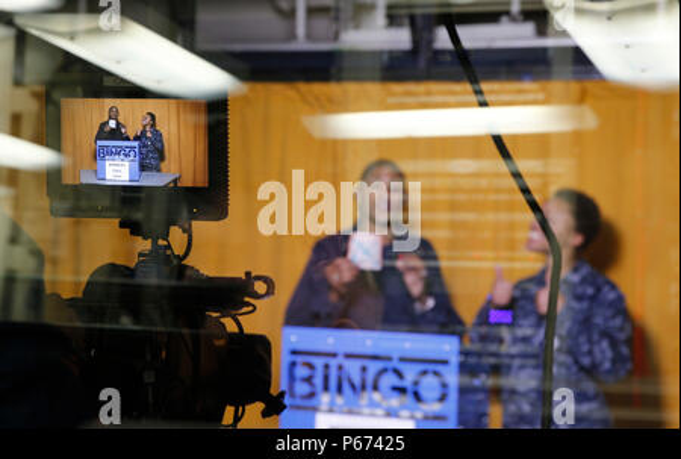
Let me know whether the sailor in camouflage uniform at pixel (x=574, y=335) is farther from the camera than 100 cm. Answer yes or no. Yes.
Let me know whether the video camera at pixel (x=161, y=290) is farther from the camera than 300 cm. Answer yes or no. No.
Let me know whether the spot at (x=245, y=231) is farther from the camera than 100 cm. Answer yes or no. Yes.
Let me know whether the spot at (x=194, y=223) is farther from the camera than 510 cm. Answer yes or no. No.
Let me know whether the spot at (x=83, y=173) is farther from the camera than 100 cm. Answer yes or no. Yes.
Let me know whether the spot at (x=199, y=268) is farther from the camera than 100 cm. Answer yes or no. Yes.
